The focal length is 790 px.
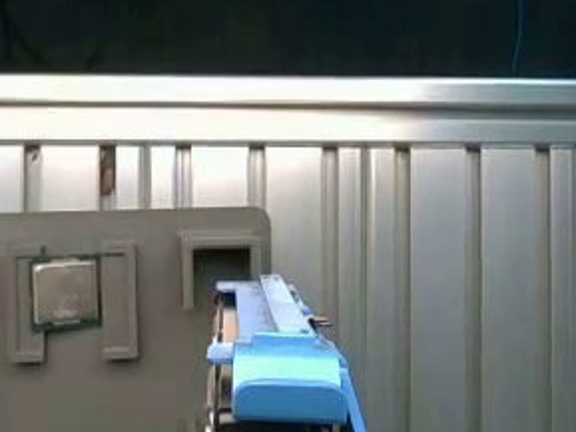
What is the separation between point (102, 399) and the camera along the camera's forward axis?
409mm

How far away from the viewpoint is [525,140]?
445mm

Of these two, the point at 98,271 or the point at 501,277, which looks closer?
the point at 98,271

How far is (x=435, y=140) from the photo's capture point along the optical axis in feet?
1.440

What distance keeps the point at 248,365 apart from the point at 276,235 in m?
0.301

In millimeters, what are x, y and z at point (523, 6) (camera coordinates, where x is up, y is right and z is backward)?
(350, 392, -1323)

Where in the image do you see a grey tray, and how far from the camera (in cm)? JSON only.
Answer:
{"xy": [50, 413], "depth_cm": 40.6}

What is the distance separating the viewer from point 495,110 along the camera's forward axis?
1.452ft

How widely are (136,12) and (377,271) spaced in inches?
35.87

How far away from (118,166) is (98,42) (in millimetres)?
863

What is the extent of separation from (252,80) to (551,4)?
41.46 inches

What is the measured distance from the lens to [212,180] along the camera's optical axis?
16.70 inches

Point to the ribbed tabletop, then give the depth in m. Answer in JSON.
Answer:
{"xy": [559, 323], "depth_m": 0.451}

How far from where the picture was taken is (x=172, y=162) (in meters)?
0.421

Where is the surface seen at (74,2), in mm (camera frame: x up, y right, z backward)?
(337, -337, -1210)

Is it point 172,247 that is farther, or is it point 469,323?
point 469,323

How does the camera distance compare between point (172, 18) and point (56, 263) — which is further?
point (172, 18)

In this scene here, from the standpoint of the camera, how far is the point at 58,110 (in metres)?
0.413

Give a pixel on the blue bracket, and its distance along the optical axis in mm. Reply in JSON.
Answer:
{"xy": [289, 387], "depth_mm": 123}

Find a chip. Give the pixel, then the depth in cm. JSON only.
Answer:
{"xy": [64, 293], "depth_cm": 39.7}

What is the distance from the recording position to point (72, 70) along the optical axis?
121.3cm
